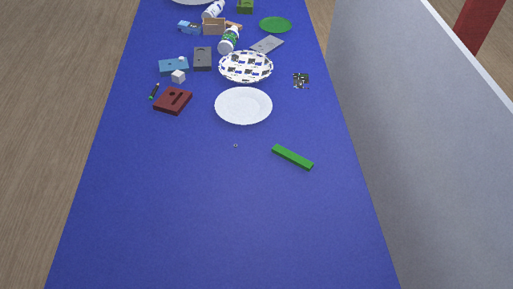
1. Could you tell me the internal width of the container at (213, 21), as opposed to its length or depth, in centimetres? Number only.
5.0
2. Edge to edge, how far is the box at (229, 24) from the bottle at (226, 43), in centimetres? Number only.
3.5
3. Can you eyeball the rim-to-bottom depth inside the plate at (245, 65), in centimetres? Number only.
2.2
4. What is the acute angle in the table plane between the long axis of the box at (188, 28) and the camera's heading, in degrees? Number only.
73
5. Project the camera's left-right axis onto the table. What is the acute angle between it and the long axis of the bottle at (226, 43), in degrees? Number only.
79
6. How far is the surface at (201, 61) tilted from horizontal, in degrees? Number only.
0
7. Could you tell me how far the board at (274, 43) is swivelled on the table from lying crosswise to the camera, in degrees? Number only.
50
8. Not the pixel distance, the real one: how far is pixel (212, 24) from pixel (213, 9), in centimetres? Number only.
11.9
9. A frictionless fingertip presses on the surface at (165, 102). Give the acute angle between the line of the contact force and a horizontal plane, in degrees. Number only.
90
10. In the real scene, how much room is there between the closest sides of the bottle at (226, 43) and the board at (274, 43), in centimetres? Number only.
5.2
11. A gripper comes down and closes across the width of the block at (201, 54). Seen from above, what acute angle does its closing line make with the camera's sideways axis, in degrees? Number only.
7
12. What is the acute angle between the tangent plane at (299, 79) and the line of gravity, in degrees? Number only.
90
